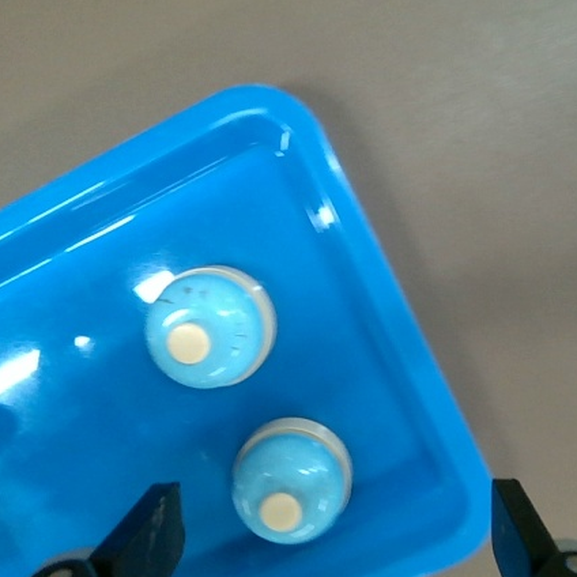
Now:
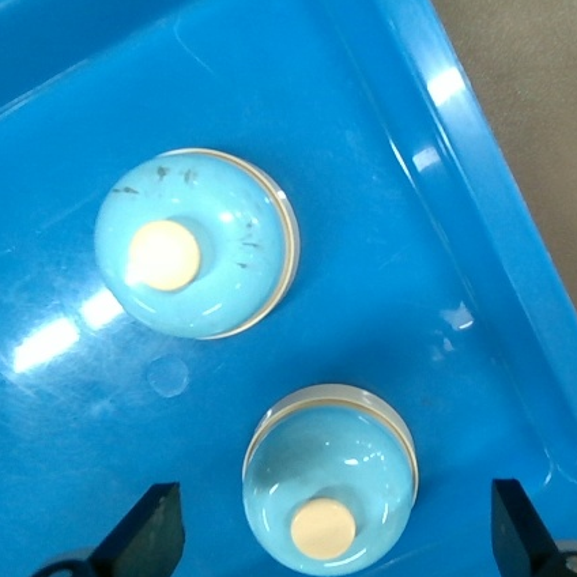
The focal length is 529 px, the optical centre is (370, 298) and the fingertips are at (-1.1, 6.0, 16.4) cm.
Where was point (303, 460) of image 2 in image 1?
[272, 468]
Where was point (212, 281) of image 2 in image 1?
[216, 357]
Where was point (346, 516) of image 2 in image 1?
[296, 506]
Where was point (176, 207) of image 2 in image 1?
[195, 313]
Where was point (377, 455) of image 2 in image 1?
[320, 467]
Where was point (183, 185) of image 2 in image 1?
[199, 299]
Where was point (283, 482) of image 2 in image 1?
[258, 482]
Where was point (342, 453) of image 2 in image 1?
[297, 465]
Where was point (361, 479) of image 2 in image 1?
[308, 482]
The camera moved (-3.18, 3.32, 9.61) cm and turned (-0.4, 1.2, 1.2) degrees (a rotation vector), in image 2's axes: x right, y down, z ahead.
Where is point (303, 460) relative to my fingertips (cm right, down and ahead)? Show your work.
Same point in image 1: (272, 468)
Lens distortion: small
Corrected for the turn = (272, 468) rotated by (0.4, -1.2, -1.2) degrees = (264, 467)
Parallax in x = 264 − 303 = -39 px
Pixels from centre = 264 − 370 = -106 px
Depth = (focal length × move right − pixels from centre × move ahead) ÷ parallax = (529 × (-3.18) − (-106) × 9.61) ÷ (-39) = (-1682.22 − (-1018.66)) ÷ (-39) = -663.56 ÷ (-39) = 17.0 cm
Right of the camera = (x − centre x) × depth ÷ focal length = (303 − 370) × 17.0 ÷ 529 = -2.2 cm
Down from the camera = (y − centre y) × depth ÷ focal length = (460 − 298) × 17.0 ÷ 529 = 5.2 cm
Offset = (right, down, depth) − fingertips = (-2.2, 5.2, 17.0) − (-1.1, 6.0, 16.4) = (-1.1, -0.8, 0.6) cm
Would the fingertips close on that exact spot? maybe
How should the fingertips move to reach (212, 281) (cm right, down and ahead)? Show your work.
Same point in image 1: (216, 357)
Lens distortion: small
Corrected for the turn = (216, 357) rotated by (0.4, -1.2, -1.2) degrees = (205, 357)
Parallax in y = 357 − 281 = 76 px
Pixels from centre = 357 − 298 = 59 px
Depth = (focal length × move down − pixels from centre × move ahead) ÷ parallax = (529 × 3.32 − 59 × 9.61) ÷ 76 = (1756.28 − 566.99) ÷ 76 = 1189.29 ÷ 76 = 15.6 cm
Right of the camera = (x − centre x) × depth ÷ focal length = (212 − 370) × 15.6 ÷ 529 = -4.7 cm
Down from the camera = (y − centre y) × depth ÷ focal length = (281 − 298) × 15.6 ÷ 529 = -0.5 cm
Offset = (right, down, depth) − fingertips = (-4.7, -0.5, 15.6) − (-1.1, 6.0, 16.4) = (-3.6, -6.5, -0.8) cm
Would the fingertips close on that exact spot? no
